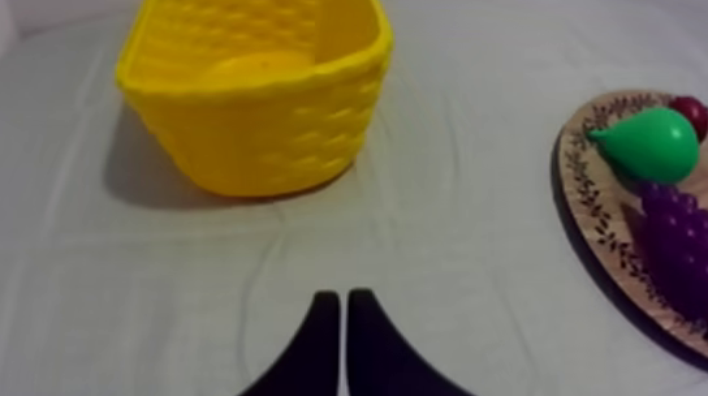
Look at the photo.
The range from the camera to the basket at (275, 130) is 314 millimeters.
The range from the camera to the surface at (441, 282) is 332 millimeters.
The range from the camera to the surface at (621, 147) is 392 millimeters.
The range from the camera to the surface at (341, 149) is 357 millimeters.
